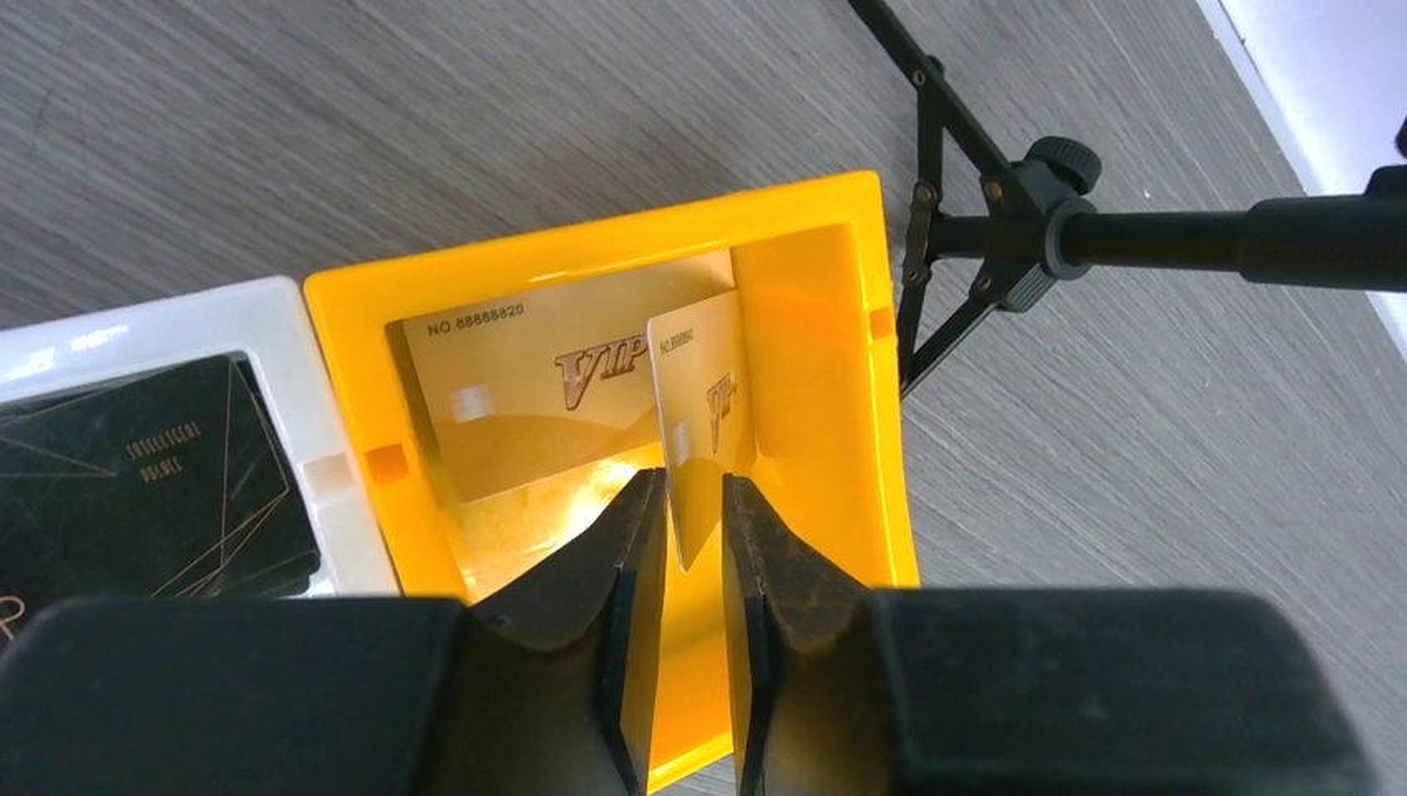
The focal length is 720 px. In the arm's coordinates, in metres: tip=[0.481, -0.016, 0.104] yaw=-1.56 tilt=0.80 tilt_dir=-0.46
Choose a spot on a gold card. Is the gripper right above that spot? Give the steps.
Gold card: pixel (530, 360)
Spot straight below the gripper: (594, 427)
Offset right in the picture ≈ -0.018 m
Offset up in the picture ≈ 0.020 m
Picture right, in the arm's axes = (cos(yaw), sin(yaw)) = (cos(-1.56), sin(-1.56)) = (0.011, -1.000)
Picture up, in the arm's axes = (-sin(yaw), cos(yaw)) = (1.000, 0.011)
Move = offset right * picture right + offset up * picture up = -0.018 * (0.011, -1.000) + 0.020 * (1.000, 0.011) = (0.020, 0.018) m
Target = tip + move = (0.481, -0.016) + (0.020, 0.018) = (0.501, 0.002) m
Length of the move = sqrt(0.020^2 + 0.018^2) = 0.027 m
Lined up (within 0.02 m)? 0.027 >= 0.02, so no
